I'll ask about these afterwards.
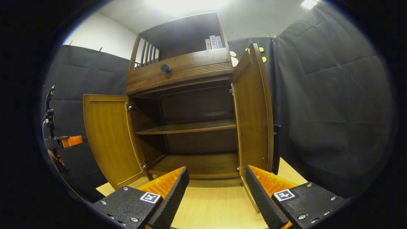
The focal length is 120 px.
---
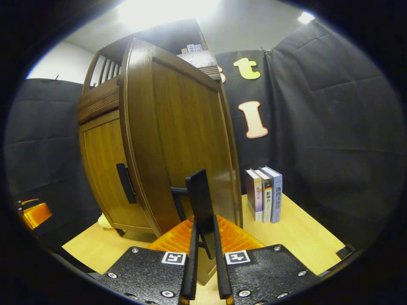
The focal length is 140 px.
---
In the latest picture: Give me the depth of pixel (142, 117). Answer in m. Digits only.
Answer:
0.139
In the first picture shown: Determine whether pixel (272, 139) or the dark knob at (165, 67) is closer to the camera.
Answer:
pixel (272, 139)
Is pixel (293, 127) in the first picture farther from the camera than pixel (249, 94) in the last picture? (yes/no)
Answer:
No
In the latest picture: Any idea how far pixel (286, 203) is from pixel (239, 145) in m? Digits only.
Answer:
0.589
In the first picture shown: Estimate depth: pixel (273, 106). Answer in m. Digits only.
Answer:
0.991
